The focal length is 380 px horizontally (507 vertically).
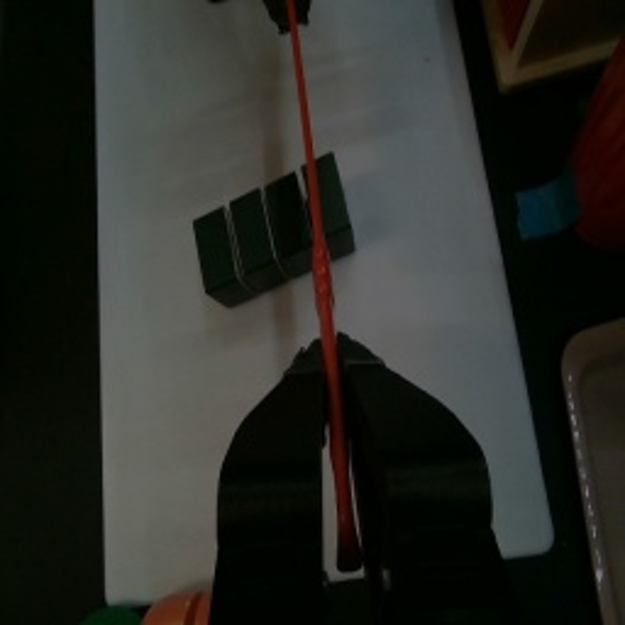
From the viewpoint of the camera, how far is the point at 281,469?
7.3cm

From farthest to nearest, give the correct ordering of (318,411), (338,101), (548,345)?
(338,101) → (548,345) → (318,411)

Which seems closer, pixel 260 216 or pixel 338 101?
pixel 260 216

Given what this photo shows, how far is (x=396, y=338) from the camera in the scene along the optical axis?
0.236 metres

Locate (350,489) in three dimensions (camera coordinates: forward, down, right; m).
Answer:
(0.099, 0.034, 0.009)

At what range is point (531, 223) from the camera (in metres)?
0.232

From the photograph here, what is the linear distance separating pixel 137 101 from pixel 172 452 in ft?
0.666

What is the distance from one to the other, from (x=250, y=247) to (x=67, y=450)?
0.569ft

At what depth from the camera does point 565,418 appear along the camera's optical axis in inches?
8.39

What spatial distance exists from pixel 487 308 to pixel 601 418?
75 mm

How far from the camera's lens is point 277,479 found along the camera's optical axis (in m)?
0.072

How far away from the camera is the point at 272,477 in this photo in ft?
0.236

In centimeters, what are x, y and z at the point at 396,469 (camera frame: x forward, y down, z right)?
(7.3, 2.2, 1.6)

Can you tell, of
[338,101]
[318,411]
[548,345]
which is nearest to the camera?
[318,411]

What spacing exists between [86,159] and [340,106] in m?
0.200

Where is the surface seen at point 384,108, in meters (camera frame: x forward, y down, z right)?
(0.259, -0.104, 0.047)

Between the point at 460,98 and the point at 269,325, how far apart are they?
0.169 meters

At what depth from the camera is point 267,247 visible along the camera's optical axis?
22.1 centimetres

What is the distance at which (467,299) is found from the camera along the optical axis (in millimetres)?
232

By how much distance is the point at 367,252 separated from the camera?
247 millimetres

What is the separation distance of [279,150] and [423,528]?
0.766 ft

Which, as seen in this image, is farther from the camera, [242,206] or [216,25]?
[216,25]
